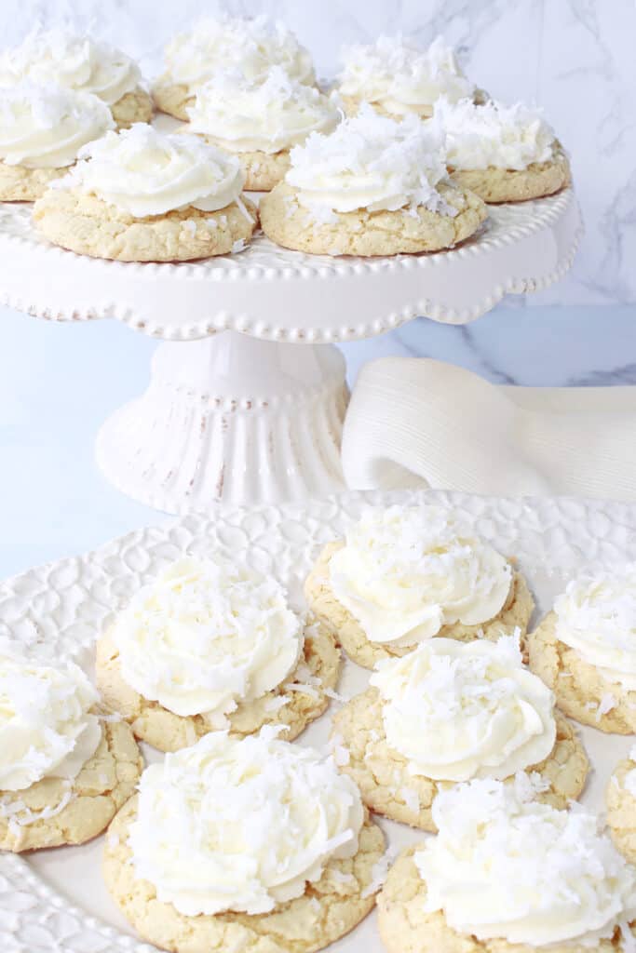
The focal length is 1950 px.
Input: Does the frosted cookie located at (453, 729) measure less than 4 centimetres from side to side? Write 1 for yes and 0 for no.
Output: 0
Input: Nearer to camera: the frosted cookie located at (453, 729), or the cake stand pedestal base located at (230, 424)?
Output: the frosted cookie
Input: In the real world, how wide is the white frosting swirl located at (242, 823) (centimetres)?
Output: 6.1 centimetres
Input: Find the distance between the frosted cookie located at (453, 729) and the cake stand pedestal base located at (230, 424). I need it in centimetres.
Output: 36.0 centimetres
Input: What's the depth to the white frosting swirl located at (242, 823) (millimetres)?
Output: 508 millimetres
